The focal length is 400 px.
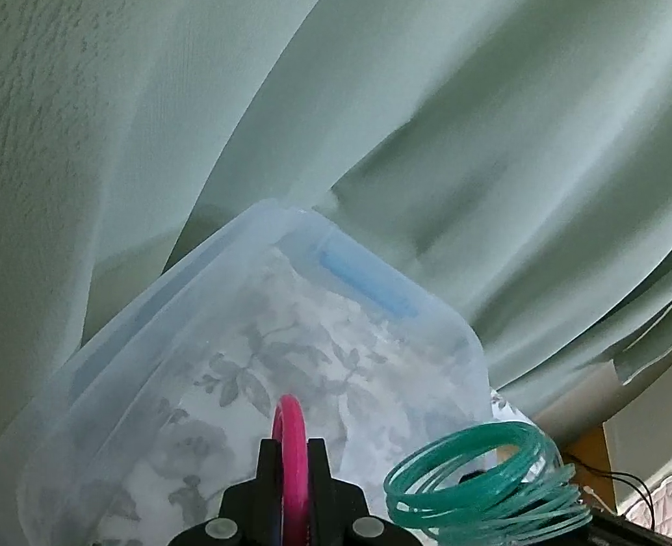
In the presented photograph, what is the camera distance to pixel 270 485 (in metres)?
0.086

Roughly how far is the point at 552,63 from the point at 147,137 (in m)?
0.400

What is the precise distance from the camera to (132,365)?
0.511 feet

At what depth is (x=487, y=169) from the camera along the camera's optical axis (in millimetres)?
425

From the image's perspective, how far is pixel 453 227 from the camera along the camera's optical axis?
0.471 m

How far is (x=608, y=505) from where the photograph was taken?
441 mm

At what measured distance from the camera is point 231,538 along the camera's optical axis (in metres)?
0.064

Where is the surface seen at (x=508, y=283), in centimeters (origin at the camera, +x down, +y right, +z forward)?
(0.6, 24.6, 53.4)

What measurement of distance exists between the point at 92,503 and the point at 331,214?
1.443 ft

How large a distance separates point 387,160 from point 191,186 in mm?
266

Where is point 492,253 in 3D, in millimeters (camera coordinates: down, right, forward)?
(-31, 201, 487)

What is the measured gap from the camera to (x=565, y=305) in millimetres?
481

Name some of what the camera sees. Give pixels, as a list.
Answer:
- single bright pink plastic bangle (291, 487)

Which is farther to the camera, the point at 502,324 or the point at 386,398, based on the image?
the point at 502,324

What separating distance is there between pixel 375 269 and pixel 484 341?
0.315 meters

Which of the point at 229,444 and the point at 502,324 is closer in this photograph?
the point at 229,444

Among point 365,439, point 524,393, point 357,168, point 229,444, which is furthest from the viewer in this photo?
point 524,393

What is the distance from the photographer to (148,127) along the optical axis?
0.184 meters
